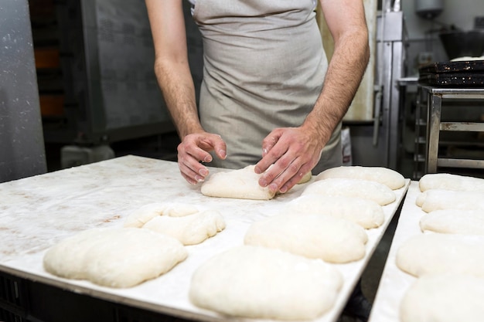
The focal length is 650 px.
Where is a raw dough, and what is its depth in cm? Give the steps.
Pixel: (265, 284)
Edge pixels: (191, 283), (339, 287)
Span in pixels = √((339 − 191)² + (287 − 283)²) = 148 px
Actual span ≈ 25.0 cm
Distance = focal length × actual span ÷ span in pixels = 650 × 25.0 ÷ 148 = 109.8 cm
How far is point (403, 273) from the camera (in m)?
1.179
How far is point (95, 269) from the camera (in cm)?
116.6
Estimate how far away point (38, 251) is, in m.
1.284
